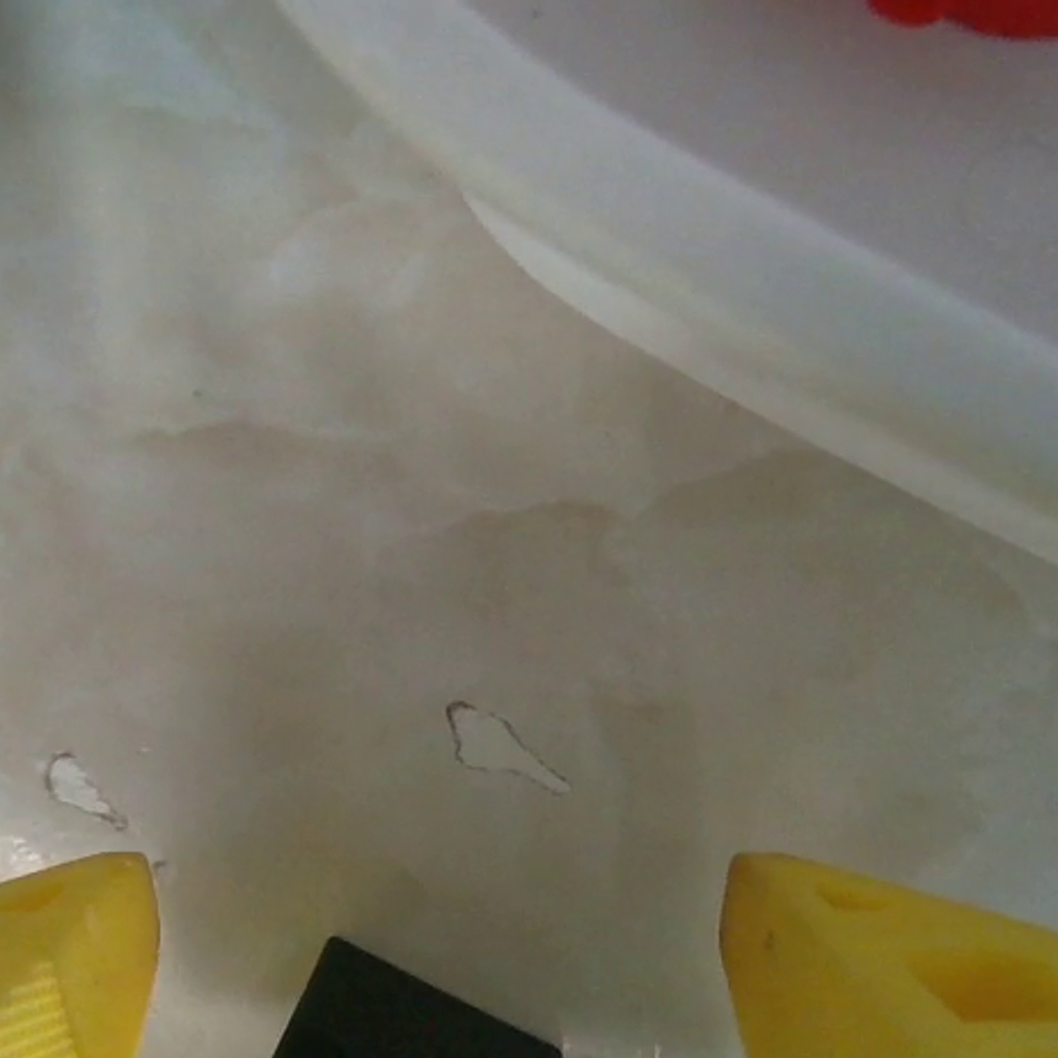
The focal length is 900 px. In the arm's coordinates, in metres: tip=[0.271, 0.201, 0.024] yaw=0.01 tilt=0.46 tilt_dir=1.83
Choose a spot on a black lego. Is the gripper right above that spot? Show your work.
Black lego: pixel (417, 1033)
Going straight down, the gripper lands at: (455, 853)
Gap right in the picture ≈ -0.003 m
Gap up in the picture ≈ -0.017 m
Picture right, in the arm's axes = (cos(yaw), sin(yaw)) = (cos(0.01), sin(0.01)) = (1.000, 0.010)
Picture up, in the arm's axes = (-sin(yaw), cos(yaw)) = (-0.010, 1.000)
Move = gap right · picture right + gap up · picture up = -0.003 · (1.000, 0.010) + (-0.017) · (-0.010, 1.000) = (-0.003, -0.017) m
Target = tip + move = (0.271, 0.201) + (-0.003, -0.017) = (0.268, 0.184) m
Distance to move = √((-0.003)² + (-0.017)²) = 0.017 m
Lined up (within 0.02 m)? 0.017 < 0.02, so yes
